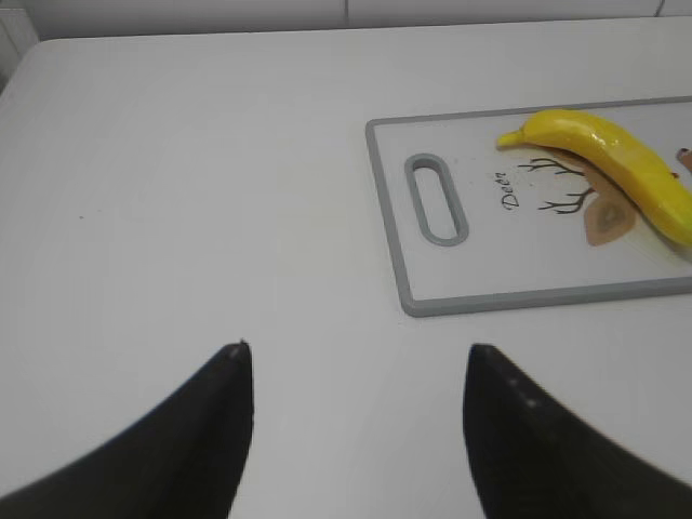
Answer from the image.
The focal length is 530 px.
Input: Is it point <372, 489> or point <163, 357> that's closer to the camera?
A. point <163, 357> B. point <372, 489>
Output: B
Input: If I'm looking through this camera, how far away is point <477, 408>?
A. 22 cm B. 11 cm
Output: B
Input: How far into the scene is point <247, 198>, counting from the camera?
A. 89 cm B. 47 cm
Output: B
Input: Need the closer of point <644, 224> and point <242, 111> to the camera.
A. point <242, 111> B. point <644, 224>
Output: B
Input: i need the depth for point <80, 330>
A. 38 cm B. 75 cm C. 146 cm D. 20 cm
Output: A
